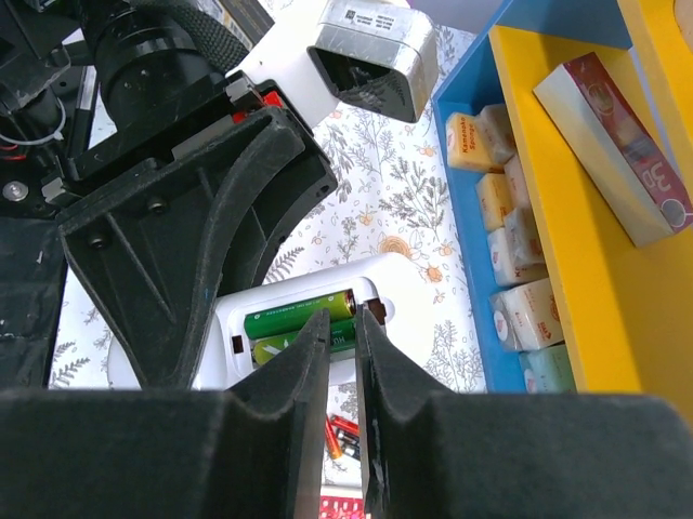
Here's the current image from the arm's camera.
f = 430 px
Kindly provide the distance between pixel <395, 303> and pixel <484, 71>.
A) 0.22 m
B) 0.33 m
C) 0.49 m
D) 0.73 m
Answer: C) 0.49 m
What's the spatial distance between pixel <562, 172> and pixel <97, 116>?
A) 0.92 m
B) 0.49 m
Answer: B) 0.49 m
Work out how far pixel <7, 284> is from pixel <541, 210>.
A) 0.50 m
B) 0.87 m
Answer: A) 0.50 m
How much distance separates the camera from pixel <562, 172>?
A) 0.74 m
B) 0.24 m
C) 0.42 m
Answer: C) 0.42 m
Which of pixel <484, 71> or pixel <541, 210> is the shorter distance from the camera?
A) pixel <484, 71>
B) pixel <541, 210>
Answer: B) pixel <541, 210>
